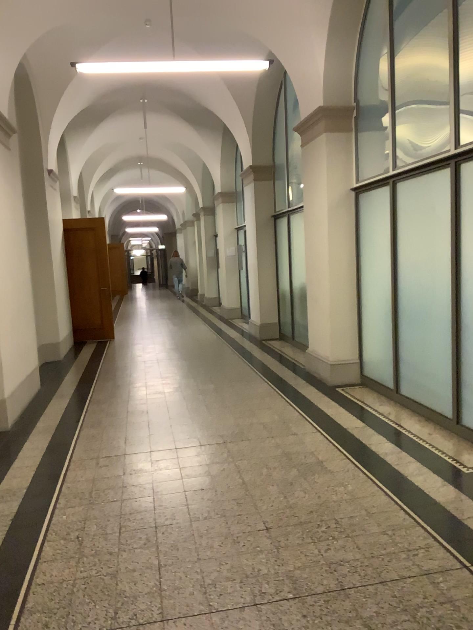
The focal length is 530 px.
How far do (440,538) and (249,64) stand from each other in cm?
361

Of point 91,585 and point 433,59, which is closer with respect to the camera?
point 91,585

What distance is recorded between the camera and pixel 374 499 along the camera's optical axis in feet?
10.4

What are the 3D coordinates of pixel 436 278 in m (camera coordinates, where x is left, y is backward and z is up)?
(-1.66, -4.40, 0.29)

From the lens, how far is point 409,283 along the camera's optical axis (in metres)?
4.83

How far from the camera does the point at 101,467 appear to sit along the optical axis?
381 cm

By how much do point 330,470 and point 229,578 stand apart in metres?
1.35

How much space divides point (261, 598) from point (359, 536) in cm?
71

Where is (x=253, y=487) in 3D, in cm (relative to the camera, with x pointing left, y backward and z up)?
(-11, -341, -113)

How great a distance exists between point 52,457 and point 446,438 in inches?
119

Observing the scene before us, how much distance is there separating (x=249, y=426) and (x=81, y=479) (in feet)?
5.07

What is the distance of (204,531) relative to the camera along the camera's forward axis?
9.48 feet

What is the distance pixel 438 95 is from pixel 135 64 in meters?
2.33

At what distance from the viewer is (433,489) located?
3.23 metres

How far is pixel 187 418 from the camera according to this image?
4.84 metres

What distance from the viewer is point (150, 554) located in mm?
2701

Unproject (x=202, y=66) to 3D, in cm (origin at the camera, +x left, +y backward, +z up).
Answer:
(27, -407, 191)

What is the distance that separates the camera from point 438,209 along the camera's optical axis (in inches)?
168

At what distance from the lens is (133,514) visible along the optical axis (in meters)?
3.12
